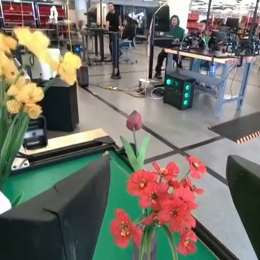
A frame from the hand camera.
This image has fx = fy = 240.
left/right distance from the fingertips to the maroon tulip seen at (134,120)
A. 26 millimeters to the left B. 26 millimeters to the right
A
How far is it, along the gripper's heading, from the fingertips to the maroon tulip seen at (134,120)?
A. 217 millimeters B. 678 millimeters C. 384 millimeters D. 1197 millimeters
C
